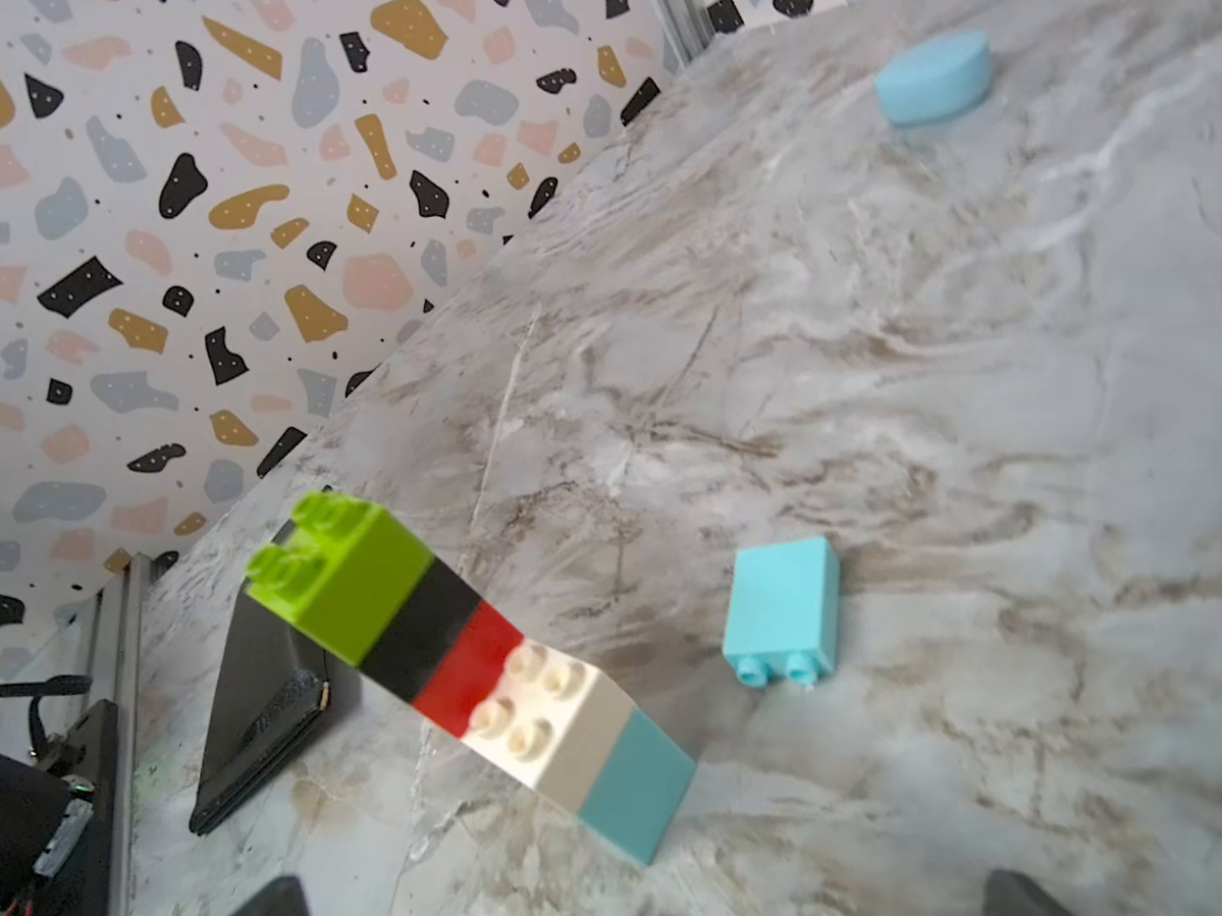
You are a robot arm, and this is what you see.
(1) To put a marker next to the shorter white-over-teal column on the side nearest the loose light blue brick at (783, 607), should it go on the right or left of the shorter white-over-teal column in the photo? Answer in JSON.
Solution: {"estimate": "right"}
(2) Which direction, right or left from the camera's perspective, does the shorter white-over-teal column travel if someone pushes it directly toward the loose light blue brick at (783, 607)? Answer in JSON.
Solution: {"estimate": "right"}
